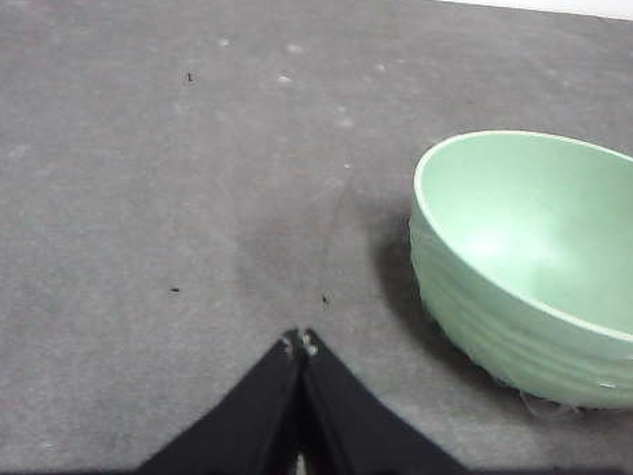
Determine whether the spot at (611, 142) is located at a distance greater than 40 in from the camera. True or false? false
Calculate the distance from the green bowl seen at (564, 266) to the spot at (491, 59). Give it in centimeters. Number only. 35.4
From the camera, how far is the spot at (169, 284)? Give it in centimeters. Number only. 30.5
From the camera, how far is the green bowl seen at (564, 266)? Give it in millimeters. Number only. 336
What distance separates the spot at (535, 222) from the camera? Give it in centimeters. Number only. 34.1
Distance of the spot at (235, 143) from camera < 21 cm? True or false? false
